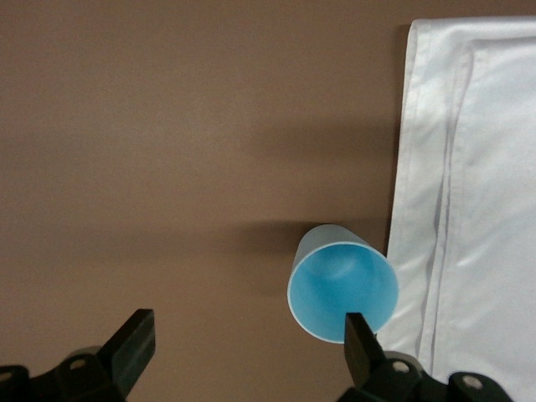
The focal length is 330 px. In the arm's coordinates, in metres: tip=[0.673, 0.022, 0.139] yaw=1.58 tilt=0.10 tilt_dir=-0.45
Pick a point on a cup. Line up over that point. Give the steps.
Cup: pixel (342, 289)
Spot straight below the gripper: (266, 244)
Gap right in the picture ≈ 0.069 m
Gap up in the picture ≈ -0.037 m
Picture right, in the arm's axes = (cos(yaw), sin(yaw)) = (cos(1.58), sin(1.58)) = (-0.009, 1.000)
Picture up, in the arm's axes = (-sin(yaw), cos(yaw)) = (-1.000, -0.009)
Move = gap right × picture right + gap up × picture up = 0.069 × (-0.009, 1.000) + (-0.037) × (-1.000, -0.009) = (0.036, 0.069) m
Target = tip + move = (0.673, 0.022) + (0.036, 0.069) = (0.709, 0.091) m
Length of the move = √(0.036² + 0.069²) = 0.078 m
Already lined up (within 0.02 m)? 0.078 ≥ 0.02, so no
